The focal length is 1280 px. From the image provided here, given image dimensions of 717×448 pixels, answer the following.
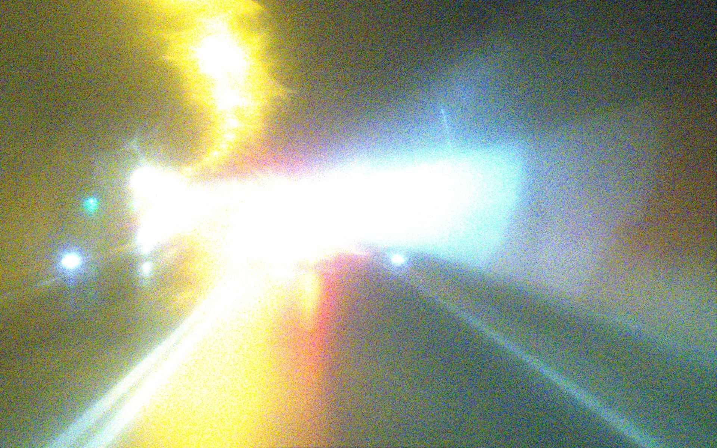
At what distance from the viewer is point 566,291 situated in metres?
19.0

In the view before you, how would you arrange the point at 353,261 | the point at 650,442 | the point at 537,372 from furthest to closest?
the point at 353,261, the point at 537,372, the point at 650,442

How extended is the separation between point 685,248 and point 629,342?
1.12 m

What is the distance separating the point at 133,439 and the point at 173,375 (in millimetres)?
2441

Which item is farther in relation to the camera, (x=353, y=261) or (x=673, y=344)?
(x=353, y=261)

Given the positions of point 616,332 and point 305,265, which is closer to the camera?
point 616,332

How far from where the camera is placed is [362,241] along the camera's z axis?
31.3 meters

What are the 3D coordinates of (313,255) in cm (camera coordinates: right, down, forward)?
(-104, 88, 3121)

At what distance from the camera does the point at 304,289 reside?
31.2 meters

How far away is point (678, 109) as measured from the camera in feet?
43.6

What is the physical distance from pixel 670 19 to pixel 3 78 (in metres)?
12.7

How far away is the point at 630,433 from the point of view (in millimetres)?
8597

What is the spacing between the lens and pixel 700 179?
42.6 feet

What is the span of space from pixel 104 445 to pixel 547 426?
3177 mm

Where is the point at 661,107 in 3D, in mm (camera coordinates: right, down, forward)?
(3396, -1240, 14243)

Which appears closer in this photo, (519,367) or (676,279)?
(519,367)

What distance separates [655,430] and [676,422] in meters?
0.15

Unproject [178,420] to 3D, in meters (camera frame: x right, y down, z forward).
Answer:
(-1.29, 1.45, 9.25)

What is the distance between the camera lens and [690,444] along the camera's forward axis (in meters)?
7.84

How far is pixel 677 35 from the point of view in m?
13.1

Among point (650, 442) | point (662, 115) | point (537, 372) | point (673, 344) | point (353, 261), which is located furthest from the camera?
point (353, 261)

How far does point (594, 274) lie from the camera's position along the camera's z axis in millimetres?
17058

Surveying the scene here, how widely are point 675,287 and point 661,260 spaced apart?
0.60 metres
